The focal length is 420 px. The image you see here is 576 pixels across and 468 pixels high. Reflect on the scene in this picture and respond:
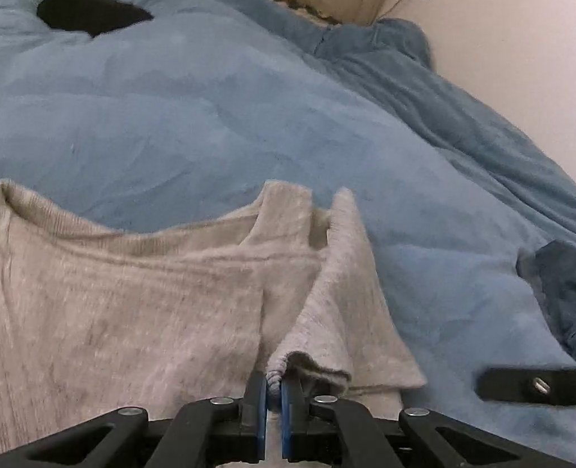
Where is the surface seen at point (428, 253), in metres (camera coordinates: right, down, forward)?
(0.121, 0.015, 0.345)

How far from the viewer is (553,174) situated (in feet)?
2.746

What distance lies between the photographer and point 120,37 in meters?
0.675

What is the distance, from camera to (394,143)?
508mm

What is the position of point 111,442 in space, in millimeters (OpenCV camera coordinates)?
(-36, 42, 72)

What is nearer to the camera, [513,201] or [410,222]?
[410,222]

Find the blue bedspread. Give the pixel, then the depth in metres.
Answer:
[163, 116], 0.429 metres

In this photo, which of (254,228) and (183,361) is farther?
(254,228)

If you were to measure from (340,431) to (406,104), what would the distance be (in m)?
1.112

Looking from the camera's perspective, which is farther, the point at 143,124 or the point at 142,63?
the point at 142,63

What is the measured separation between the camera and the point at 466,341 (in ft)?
0.896

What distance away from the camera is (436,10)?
1.359 meters

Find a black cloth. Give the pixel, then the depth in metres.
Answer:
(90, 9), 0.781 metres

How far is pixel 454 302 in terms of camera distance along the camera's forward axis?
301 mm

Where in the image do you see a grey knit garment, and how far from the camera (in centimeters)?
[120,307], 22.1 centimeters

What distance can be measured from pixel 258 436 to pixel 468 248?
369 millimetres

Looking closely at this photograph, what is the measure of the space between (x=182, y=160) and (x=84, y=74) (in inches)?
10.71

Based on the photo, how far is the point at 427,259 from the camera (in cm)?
33.7

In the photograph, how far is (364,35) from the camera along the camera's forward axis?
134.1cm

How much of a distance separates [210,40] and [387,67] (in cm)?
70.5
